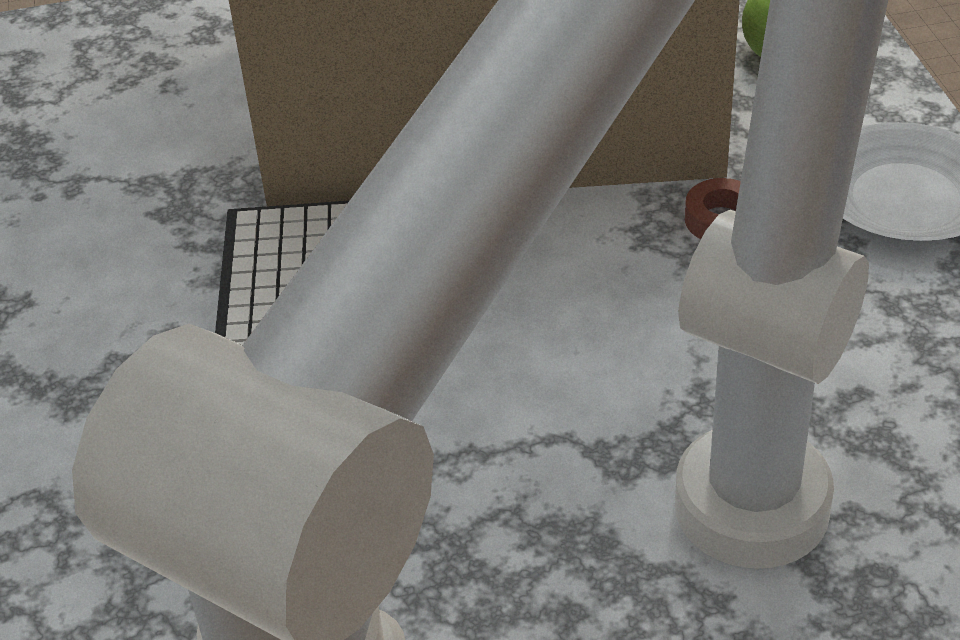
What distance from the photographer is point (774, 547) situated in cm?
100.7

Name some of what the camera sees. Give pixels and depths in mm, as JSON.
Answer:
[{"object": "plate", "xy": [906, 182], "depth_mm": 1292}]

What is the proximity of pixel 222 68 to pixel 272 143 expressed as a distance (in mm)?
226

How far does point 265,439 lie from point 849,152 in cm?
47.7

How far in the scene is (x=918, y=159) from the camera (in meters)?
1.308

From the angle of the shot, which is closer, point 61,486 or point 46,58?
point 61,486

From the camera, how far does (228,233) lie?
1273mm

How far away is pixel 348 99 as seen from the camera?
1.245 metres

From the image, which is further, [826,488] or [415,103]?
[415,103]

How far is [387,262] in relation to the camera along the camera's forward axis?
51.0 cm

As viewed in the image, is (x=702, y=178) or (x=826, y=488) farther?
(x=702, y=178)

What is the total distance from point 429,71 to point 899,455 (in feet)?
1.491

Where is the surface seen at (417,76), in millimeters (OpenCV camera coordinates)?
(-48, -188, 1233)

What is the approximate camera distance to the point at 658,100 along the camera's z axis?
1258 mm

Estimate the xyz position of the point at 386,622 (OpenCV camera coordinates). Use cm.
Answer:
(-3.6, 11.5, 60.8)

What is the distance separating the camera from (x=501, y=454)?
3.634 feet

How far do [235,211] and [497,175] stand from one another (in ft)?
2.598

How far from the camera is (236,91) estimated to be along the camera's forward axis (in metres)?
1.438
